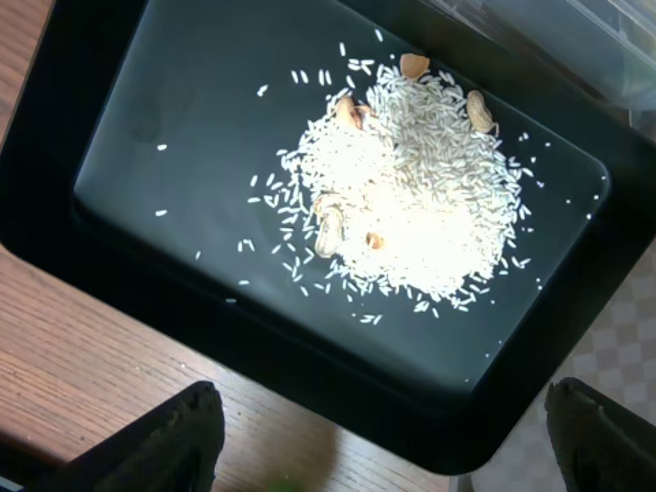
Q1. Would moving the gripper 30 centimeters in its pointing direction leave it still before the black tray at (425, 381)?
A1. No.

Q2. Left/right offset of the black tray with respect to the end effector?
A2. Right: 2.6 centimeters.

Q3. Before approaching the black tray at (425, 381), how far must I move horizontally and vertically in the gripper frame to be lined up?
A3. Right: 2.6 centimeters; down: 11.0 centimeters.

